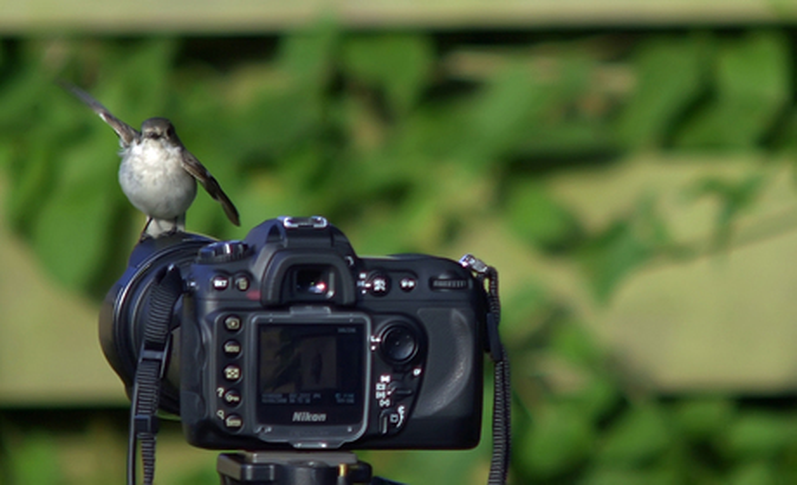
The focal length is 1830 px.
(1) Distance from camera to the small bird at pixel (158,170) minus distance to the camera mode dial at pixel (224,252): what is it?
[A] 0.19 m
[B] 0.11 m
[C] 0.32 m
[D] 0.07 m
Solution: [A] 0.19 m
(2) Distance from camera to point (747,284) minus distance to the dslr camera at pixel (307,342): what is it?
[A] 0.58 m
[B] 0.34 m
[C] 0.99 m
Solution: [A] 0.58 m
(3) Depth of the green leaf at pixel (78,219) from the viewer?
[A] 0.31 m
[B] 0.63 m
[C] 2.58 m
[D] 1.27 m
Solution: [D] 1.27 m
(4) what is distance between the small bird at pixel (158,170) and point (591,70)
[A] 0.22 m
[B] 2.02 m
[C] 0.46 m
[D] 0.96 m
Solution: [C] 0.46 m
